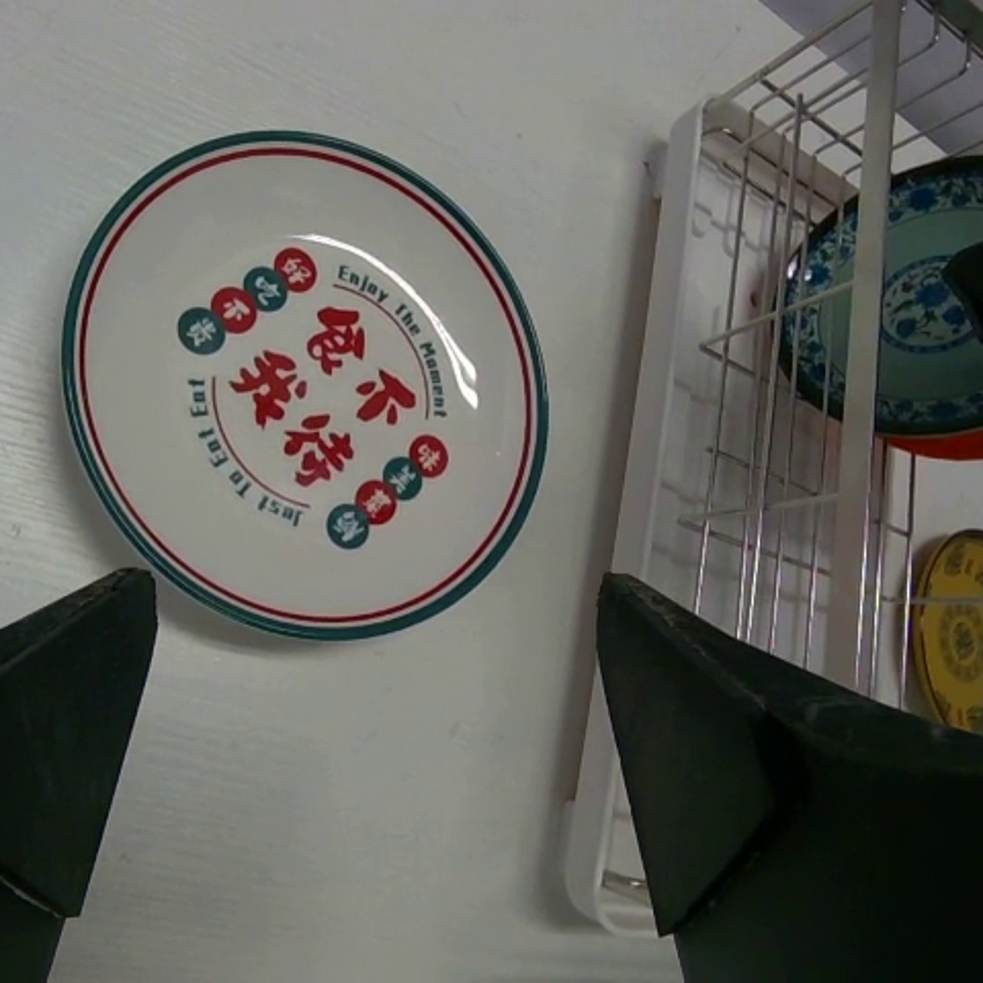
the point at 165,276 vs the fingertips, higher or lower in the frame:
higher
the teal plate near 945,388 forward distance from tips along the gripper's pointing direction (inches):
8.1
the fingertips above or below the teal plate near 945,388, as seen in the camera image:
below
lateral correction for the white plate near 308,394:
left
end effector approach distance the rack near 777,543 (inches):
7.2
